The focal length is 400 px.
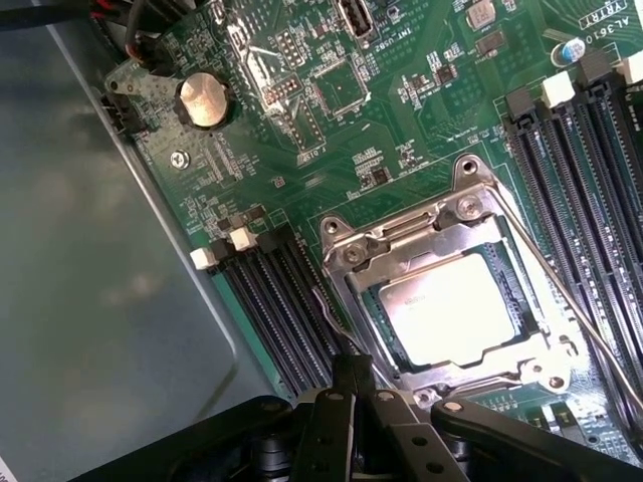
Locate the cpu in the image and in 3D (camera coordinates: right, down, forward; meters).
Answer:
(451, 305), at (0.050, 0.023, 0.150)

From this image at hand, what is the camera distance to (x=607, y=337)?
0.146m

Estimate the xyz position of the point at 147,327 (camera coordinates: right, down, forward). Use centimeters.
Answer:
(-6.3, 3.0, 14.2)

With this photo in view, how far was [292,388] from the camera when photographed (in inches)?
7.35

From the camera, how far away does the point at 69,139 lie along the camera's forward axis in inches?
5.60

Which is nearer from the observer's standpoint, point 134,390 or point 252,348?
point 134,390

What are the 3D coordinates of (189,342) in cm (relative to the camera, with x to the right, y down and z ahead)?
(-5.3, 3.9, 15.8)

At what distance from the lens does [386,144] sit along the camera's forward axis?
5.73 inches

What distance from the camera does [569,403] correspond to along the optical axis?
0.160 m

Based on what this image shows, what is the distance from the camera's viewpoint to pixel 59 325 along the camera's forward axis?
0.374ft

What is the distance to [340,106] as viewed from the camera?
0.145 m

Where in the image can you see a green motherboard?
(332,131)

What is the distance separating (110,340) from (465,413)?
109 mm

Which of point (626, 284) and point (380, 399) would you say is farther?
point (626, 284)

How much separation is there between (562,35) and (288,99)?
3.64 inches

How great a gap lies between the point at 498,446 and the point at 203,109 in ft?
0.474

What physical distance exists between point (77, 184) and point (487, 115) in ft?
0.476

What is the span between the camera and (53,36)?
153 mm

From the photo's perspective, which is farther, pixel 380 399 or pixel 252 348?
pixel 252 348
